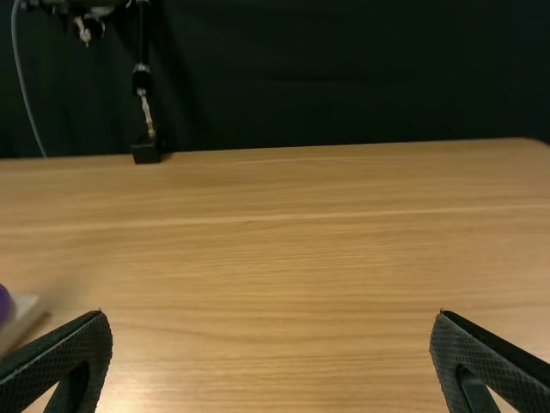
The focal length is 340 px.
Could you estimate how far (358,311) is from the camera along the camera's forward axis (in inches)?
11.39

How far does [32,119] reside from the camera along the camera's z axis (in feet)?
2.267

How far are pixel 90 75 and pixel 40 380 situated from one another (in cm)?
71.7

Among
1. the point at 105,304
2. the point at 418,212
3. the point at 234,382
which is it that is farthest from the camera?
the point at 418,212

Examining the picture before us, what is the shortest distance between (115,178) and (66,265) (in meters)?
0.213

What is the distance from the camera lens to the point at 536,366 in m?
0.061

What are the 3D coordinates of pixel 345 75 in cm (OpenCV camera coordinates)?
(14.5, -25.6, 63.9)

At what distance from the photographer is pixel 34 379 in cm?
6.6

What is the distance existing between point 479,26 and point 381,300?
0.565 metres

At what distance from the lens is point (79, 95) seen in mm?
668

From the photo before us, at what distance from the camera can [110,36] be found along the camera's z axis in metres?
0.611

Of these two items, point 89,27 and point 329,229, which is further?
point 89,27

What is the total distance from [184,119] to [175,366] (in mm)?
556

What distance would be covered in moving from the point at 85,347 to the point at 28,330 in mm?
272

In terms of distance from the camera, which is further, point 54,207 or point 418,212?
point 54,207

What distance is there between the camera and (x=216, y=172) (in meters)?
0.542

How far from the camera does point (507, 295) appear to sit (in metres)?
0.296

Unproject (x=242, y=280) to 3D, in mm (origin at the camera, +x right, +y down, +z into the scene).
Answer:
(-26, 72, 329)

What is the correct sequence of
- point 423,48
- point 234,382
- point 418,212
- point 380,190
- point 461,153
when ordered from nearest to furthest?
point 234,382 → point 418,212 → point 380,190 → point 461,153 → point 423,48

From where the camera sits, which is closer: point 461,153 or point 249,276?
point 249,276

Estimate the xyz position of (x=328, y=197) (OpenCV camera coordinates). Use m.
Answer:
(0.081, -0.015, 0.458)

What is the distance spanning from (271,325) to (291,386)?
2.17 inches

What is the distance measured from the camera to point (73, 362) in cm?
7.8
